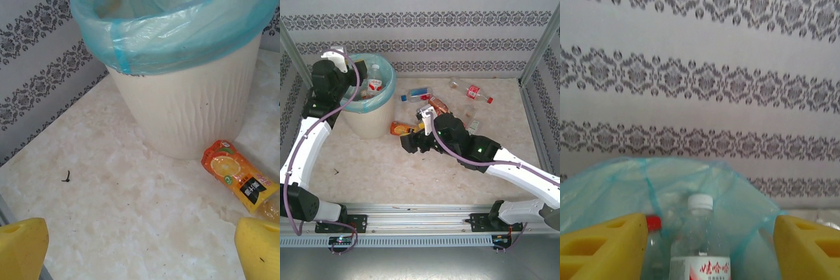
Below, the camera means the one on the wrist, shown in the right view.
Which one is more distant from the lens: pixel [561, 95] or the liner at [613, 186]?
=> pixel [561, 95]
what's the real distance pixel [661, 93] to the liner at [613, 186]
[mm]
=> 202 millimeters
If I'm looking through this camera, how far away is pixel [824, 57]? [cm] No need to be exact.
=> 41 centimeters
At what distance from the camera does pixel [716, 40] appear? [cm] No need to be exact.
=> 37 centimeters
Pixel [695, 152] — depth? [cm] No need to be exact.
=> 50 centimeters
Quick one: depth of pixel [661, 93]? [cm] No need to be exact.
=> 41 centimeters
